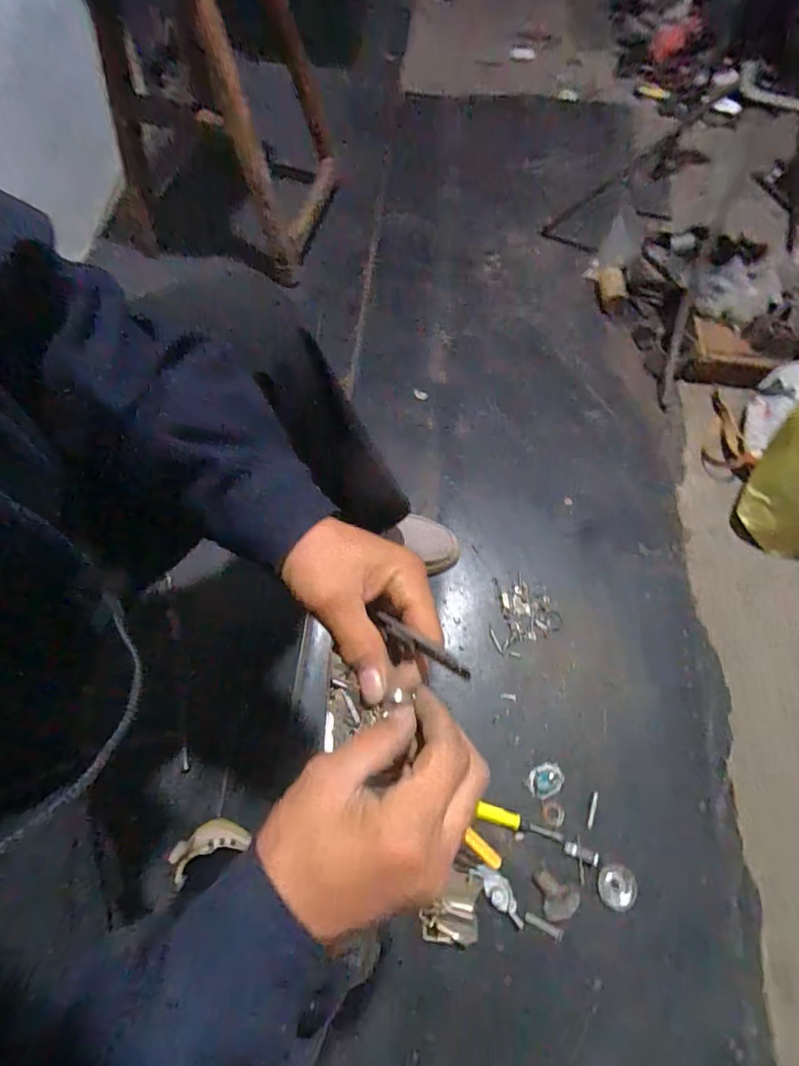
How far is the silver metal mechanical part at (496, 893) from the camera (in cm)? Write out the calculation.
Edge pixels: (481, 865), (522, 930)
Real size ≈ 9.6 cm
Size in the image = sqrt((522 - 481)^2 + (930 - 865)^2) = 77 px
Focal length ≈ 490 px
Distance = focal length * real size / size in the image = 490 * 9.6 / 77 = 61.1 cm
